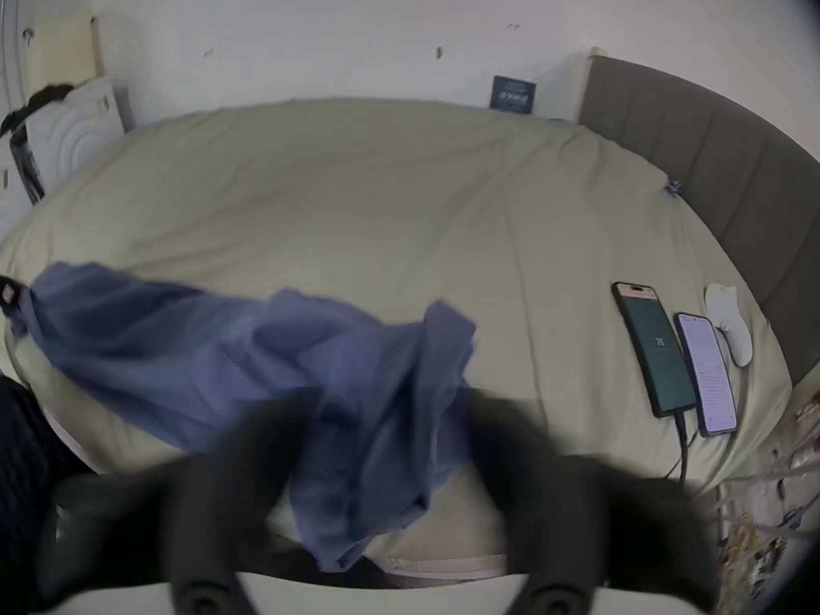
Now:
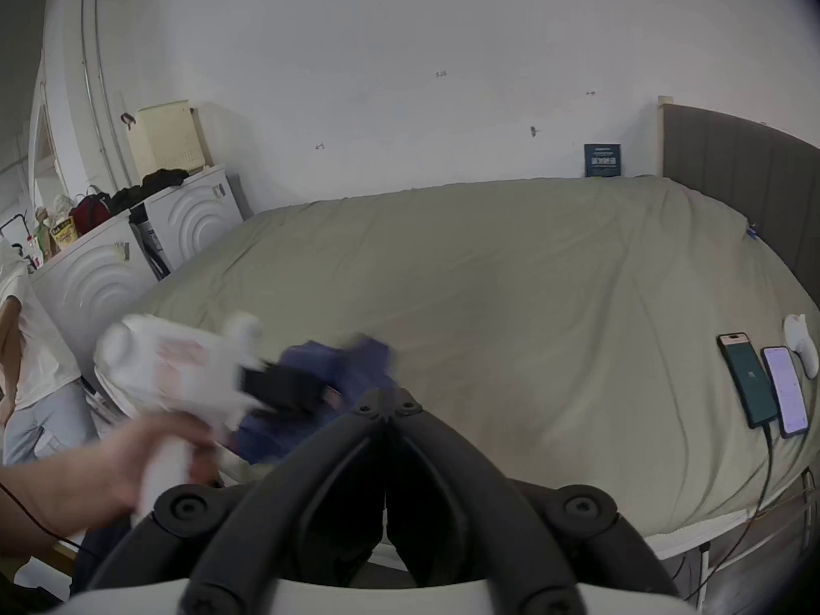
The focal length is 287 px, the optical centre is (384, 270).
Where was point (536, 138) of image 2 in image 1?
[441, 61]
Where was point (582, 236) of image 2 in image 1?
[454, 148]
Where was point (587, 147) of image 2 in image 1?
[497, 80]
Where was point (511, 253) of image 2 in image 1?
[358, 156]
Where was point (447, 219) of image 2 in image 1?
[309, 125]
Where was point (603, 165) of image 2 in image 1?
[512, 101]
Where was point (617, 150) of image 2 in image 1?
[531, 89]
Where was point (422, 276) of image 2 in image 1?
[246, 175]
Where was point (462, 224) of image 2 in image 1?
[321, 129]
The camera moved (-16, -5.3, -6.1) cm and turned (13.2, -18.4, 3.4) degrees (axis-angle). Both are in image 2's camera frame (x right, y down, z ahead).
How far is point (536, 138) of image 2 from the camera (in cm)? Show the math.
Same point in image 1: (441, 61)
Lens distortion: too large to triangulate
Depth by eye: about 99.4 cm
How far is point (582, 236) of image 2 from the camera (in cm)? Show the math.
Same point in image 1: (454, 148)
Lens distortion: too large to triangulate
Depth by eye: about 54.4 cm
